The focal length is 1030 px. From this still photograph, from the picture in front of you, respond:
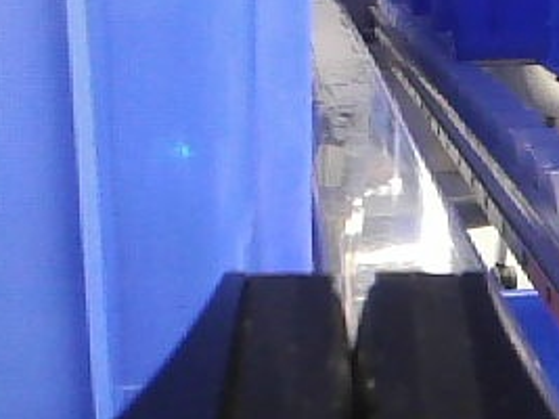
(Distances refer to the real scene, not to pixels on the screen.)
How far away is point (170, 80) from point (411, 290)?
0.329 ft

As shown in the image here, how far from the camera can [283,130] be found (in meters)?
0.215

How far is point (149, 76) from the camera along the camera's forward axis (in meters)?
0.192

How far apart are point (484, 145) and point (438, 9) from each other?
0.638 ft

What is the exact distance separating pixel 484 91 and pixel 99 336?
15.82 inches

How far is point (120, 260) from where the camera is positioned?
206 mm

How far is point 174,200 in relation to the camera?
20.4 cm

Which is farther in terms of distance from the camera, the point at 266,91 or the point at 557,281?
the point at 557,281

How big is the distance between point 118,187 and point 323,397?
0.117m

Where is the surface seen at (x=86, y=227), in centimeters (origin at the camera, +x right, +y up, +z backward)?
(-3.6, -0.3, -19.9)

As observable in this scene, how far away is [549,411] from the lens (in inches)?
3.49

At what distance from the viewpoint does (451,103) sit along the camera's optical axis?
0.584 m

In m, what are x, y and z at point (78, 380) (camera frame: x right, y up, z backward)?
(-0.040, -0.034, -0.219)

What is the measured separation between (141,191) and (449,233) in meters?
0.150

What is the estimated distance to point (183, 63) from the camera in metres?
0.192

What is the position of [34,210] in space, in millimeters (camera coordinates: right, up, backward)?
(-47, 0, -204)

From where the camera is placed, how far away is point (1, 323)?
0.213 metres

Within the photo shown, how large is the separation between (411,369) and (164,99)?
112 mm

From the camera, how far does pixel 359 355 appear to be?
0.318ft
